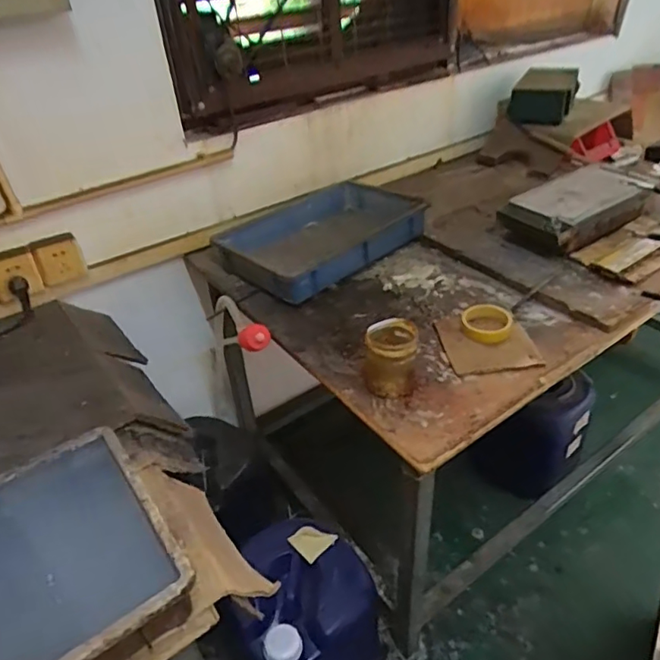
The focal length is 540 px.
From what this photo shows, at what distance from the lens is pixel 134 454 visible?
32.62 inches

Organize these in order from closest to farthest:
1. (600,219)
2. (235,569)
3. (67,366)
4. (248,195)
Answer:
(235,569)
(67,366)
(600,219)
(248,195)

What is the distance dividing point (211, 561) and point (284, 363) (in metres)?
1.158

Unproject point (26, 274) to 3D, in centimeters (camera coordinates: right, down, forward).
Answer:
(-61.0, -11.2, 109.5)

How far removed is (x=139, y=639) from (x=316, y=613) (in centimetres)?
55.5

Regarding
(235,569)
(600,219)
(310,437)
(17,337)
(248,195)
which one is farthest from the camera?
(310,437)

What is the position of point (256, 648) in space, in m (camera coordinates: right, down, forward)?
(-0.144, 0.620, 1.060)

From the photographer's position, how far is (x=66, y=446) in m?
0.735

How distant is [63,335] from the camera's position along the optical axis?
1063mm

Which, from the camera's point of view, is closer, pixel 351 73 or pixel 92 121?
pixel 92 121

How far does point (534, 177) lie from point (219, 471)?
123.7cm

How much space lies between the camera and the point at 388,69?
1.490 m

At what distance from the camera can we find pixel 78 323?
113.1 centimetres

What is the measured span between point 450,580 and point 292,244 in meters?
0.921

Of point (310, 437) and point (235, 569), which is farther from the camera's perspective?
point (310, 437)

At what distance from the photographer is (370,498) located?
5.324 feet

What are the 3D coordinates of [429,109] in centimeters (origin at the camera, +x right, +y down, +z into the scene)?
(31.0, -68.5, 169.1)

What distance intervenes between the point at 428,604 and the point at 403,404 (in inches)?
26.13

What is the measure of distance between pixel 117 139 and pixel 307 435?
1038 mm

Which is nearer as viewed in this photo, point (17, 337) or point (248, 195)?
point (17, 337)

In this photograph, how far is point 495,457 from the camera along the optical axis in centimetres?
157.7

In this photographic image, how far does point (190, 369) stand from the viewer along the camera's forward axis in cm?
150.2

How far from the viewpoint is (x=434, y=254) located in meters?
1.295
